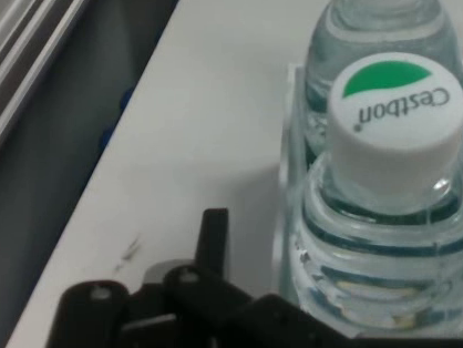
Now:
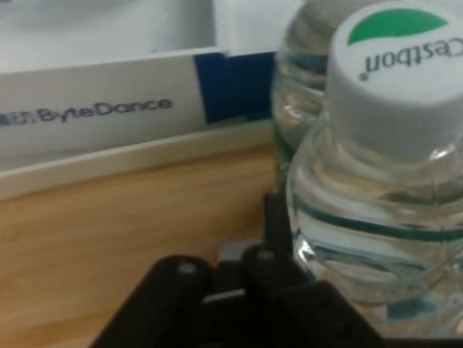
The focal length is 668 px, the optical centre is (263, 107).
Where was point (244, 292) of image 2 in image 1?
on the gripper
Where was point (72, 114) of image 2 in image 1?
out of view
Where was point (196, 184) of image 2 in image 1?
out of view
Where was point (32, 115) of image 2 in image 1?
out of view
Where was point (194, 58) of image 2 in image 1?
out of view
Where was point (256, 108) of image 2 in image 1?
out of view
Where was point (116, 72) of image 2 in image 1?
out of view
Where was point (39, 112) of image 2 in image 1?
out of view
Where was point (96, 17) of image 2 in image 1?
out of view
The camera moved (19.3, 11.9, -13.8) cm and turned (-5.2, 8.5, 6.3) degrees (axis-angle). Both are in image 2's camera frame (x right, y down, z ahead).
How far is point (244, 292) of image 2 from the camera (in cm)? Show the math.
Same point in image 1: it moves with the camera, so can't triangulate
Depth ≈ 13.2 cm
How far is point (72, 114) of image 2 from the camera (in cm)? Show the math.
Same point in image 1: out of view, so can't triangulate
Depth ≈ 37.7 cm
